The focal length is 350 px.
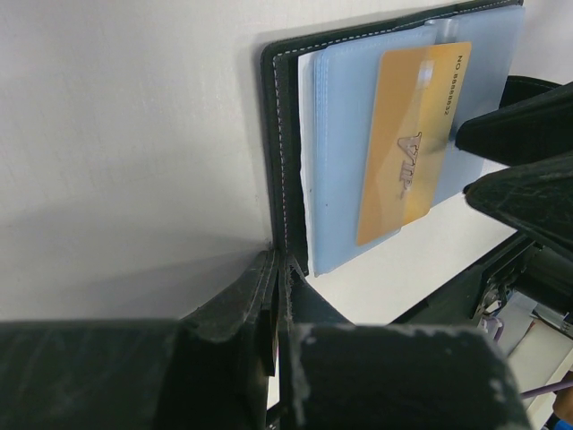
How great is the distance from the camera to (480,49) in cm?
15.4

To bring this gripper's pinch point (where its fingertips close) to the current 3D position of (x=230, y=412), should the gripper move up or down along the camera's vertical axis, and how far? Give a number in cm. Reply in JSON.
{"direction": "down", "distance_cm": 1.8}

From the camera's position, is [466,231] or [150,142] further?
[466,231]

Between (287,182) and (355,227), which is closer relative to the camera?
(287,182)

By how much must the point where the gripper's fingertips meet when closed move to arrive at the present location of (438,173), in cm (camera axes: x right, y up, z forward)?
(8.0, 3.9, 2.9)

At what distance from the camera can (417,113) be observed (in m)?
0.145

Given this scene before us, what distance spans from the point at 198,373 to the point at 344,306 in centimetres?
17.6

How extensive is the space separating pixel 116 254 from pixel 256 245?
52 millimetres

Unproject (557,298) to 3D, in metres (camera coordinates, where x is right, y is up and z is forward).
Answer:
(0.289, -0.087, 0.375)

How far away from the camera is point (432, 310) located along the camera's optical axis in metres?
0.311

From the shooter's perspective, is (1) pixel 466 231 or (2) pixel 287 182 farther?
(1) pixel 466 231

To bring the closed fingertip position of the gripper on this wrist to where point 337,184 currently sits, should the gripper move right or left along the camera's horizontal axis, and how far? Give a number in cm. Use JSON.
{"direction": "right", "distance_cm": 2.3}

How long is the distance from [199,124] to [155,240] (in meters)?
0.040

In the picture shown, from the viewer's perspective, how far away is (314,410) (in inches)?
1.15

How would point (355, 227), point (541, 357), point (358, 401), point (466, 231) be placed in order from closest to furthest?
point (358, 401) < point (355, 227) < point (466, 231) < point (541, 357)

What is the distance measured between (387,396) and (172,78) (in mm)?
92

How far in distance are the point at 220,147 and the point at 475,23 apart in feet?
0.394

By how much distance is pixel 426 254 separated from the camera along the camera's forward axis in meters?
0.249

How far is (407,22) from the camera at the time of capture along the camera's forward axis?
133 mm

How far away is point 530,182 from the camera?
0.125m

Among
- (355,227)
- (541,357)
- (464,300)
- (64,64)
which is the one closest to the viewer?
(64,64)

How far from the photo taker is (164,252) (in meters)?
0.117

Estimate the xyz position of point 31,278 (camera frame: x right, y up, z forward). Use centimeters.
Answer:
(-7.1, -1.6, 9.5)

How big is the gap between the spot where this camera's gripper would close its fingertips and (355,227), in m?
0.037

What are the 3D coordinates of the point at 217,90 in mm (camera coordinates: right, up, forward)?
(-22, 37, 103)

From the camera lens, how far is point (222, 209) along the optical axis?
0.405 feet

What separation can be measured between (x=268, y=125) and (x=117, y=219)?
5.5 cm
